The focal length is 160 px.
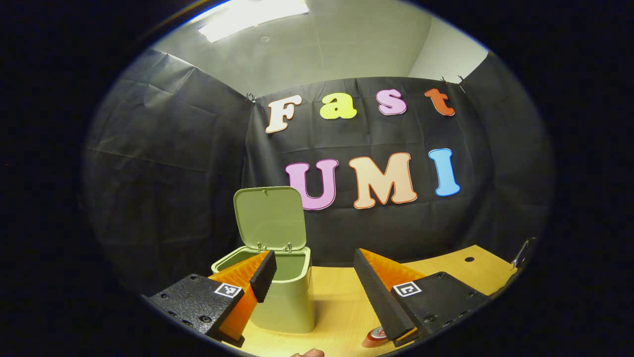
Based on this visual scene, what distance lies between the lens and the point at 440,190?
2.062 ft

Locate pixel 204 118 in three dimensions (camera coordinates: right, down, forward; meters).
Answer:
(-0.606, -0.377, 0.620)

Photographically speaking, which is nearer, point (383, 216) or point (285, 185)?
point (383, 216)

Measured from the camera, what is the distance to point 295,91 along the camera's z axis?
3.098 ft

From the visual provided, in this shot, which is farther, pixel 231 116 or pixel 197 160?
pixel 231 116

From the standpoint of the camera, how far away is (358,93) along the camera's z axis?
32.39 inches

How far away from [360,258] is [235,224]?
0.949 meters

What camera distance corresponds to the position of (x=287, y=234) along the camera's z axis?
0.383 metres

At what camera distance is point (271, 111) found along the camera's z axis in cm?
97.6

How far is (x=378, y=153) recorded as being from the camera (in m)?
0.767

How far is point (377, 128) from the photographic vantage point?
2.562ft

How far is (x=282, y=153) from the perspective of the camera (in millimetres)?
919

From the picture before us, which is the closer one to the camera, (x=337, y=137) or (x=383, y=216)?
(x=383, y=216)

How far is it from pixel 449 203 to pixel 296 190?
0.786 m

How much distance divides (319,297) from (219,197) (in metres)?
0.740

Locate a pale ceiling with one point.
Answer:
(337, 44)

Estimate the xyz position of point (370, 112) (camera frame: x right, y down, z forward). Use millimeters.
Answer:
(312, -443, 797)

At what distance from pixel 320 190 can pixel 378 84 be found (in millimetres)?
861
